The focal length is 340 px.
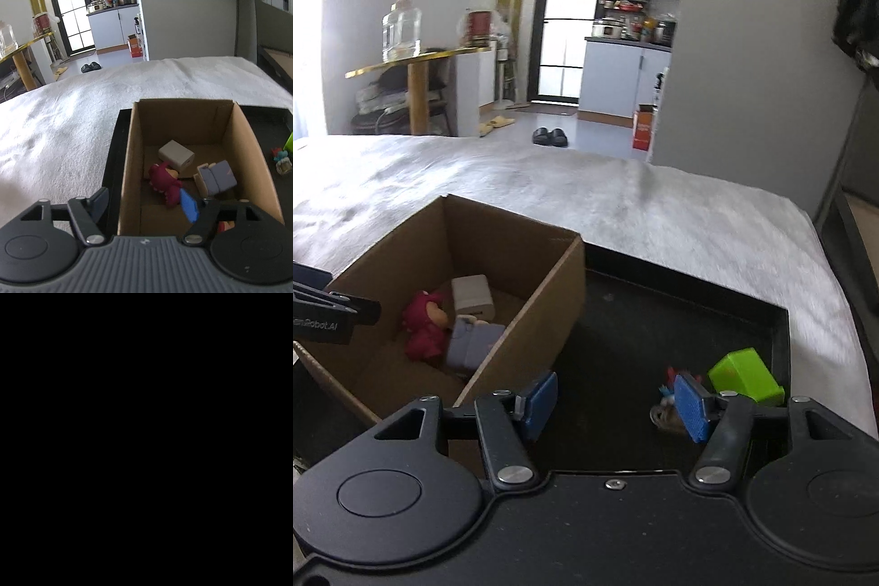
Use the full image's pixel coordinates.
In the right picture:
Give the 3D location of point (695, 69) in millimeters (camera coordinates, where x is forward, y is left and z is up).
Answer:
(1172, -456, 981)

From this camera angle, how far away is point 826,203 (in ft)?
4.280

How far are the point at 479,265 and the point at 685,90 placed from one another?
1382 millimetres

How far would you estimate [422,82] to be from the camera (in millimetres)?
902

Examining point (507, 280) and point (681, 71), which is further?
point (681, 71)

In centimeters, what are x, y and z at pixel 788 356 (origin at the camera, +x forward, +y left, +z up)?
(26.1, -18.3, -5.9)

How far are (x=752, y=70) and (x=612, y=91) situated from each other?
1503 mm

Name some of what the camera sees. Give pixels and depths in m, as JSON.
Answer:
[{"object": "white charger", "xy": [473, 295], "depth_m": 0.292}, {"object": "lime green block", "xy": [746, 376], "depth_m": 0.227}, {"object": "lavender block toy", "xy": [473, 342], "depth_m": 0.233}, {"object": "dark red plush toy", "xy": [425, 325], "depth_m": 0.256}, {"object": "bed", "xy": [650, 199], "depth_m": 0.547}, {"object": "black tray", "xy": [781, 333], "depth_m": 0.294}]

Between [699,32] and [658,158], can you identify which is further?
[658,158]

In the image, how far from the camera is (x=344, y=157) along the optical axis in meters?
0.685

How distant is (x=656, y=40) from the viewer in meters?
2.125

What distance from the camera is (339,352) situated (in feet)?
0.692

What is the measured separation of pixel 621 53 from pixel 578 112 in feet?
2.084

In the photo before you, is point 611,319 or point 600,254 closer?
point 611,319

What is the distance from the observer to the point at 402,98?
1.270m

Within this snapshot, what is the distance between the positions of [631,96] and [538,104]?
105.7 cm

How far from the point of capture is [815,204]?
4.468 ft

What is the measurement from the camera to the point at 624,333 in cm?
31.2
